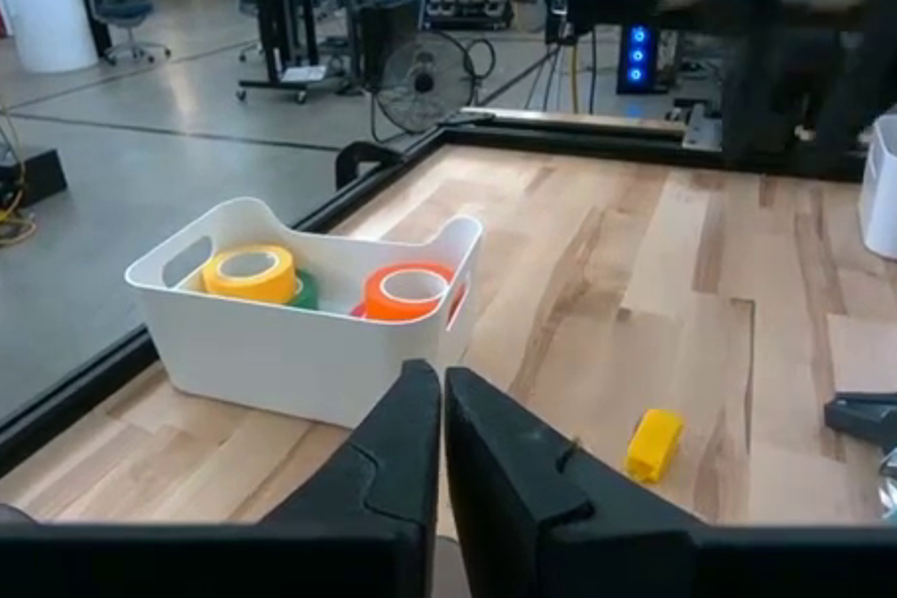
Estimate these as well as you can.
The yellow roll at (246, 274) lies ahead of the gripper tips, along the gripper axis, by thirty-two centimetres.
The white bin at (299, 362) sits thirty-five centimetres from the camera.
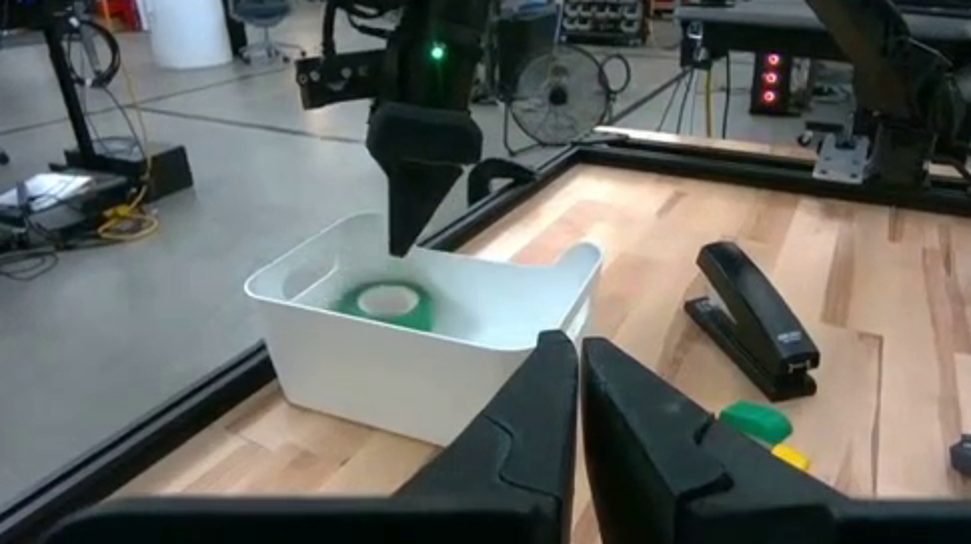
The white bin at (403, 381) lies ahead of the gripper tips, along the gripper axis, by twenty-one centimetres.
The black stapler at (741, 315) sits forty-three centimetres from the camera.
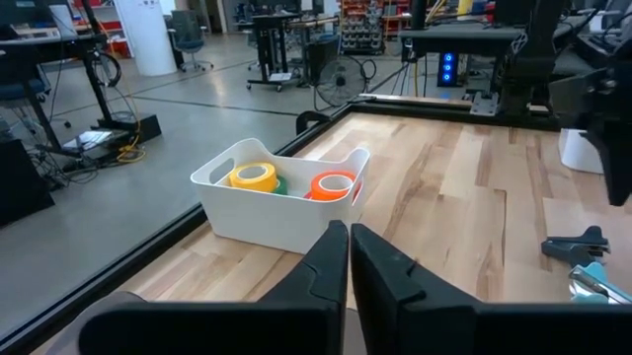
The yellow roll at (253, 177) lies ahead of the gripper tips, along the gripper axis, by thirty-two centimetres.
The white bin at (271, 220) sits thirty-five centimetres from the camera.
